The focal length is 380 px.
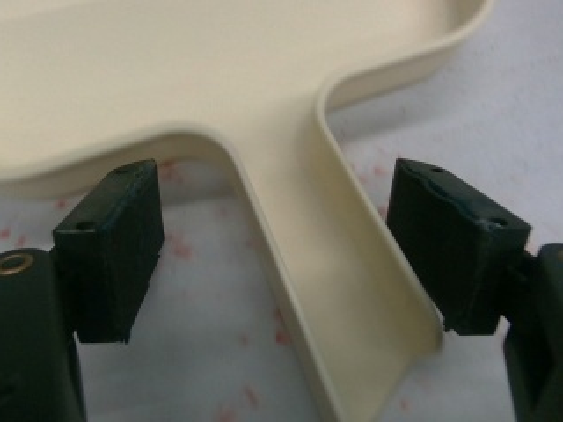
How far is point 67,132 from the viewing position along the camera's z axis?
10.8 centimetres

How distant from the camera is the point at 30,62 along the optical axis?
4.42 inches

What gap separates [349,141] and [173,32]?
71mm

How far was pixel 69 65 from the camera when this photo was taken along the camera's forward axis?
0.118 meters

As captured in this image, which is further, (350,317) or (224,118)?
(224,118)

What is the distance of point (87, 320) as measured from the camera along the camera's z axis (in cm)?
6.6

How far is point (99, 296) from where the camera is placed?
6.6 cm

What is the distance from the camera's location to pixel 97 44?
0.123 meters

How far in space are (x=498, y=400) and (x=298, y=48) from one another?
11.6 cm

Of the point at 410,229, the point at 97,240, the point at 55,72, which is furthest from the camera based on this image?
the point at 55,72

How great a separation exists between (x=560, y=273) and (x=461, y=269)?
0.015 metres

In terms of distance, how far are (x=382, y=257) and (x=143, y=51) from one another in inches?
3.92

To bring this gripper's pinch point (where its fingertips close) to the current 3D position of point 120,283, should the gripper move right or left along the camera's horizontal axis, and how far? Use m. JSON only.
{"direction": "left", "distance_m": 0.027}

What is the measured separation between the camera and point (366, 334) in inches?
3.64

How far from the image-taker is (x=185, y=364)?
9.0 cm

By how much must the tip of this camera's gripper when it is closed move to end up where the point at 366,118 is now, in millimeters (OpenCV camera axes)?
(29, -24, 13)

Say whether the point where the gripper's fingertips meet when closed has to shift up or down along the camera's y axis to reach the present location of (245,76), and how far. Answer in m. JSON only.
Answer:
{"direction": "up", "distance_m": 0.039}

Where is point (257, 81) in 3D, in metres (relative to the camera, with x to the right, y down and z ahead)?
(-0.008, -0.042, 0.123)

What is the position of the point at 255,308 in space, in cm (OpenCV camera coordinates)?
(-0.7, 2.5, 9.6)

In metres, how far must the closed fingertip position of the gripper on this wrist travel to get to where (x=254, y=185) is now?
0.006

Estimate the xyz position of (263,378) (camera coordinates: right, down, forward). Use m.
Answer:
(-0.004, 0.040, 0.090)

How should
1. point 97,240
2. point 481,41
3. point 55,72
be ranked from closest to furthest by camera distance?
point 97,240 < point 55,72 < point 481,41

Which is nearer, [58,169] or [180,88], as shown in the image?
[58,169]

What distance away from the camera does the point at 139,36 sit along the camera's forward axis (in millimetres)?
126

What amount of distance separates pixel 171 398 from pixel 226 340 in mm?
18

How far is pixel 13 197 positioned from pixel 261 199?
0.216 ft

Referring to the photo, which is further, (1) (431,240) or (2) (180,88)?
(2) (180,88)
